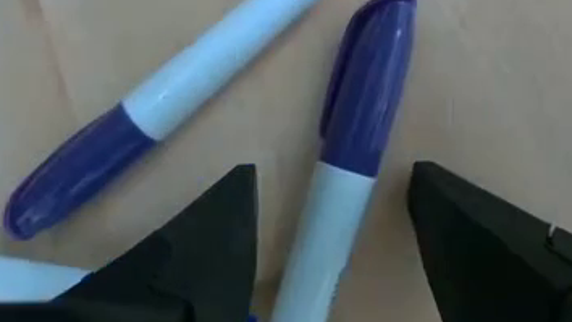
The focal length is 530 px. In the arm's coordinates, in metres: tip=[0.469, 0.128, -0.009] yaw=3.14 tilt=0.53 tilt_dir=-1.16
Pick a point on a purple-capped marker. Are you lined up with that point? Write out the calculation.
Purple-capped marker: at (353, 105)
Going straight down, the gripper lands at: (348, 192)
Offset right in the image ≈ 0.002 m
Offset up in the image ≈ 0.016 m
Image right, in the arm's axes = (cos(yaw), sin(yaw)) = (cos(3.14), sin(3.14)) = (-1.000, 0.002)
Image up, in the arm's axes = (-sin(yaw), cos(yaw)) = (-0.002, -1.000)
Move = offset right * image right + offset up * image up = 0.002 * (-1.000, 0.002) + 0.016 * (-0.002, -1.000) = (-0.002, -0.016) m
New position = tip + move = (0.469, 0.128) + (-0.002, -0.016) = (0.467, 0.112) m
Distance to move = sqrt((-0.002)^2 + (-0.016)^2) = 0.016 m
Lined up (within 0.02 m)? 0.016 < 0.02, so yes
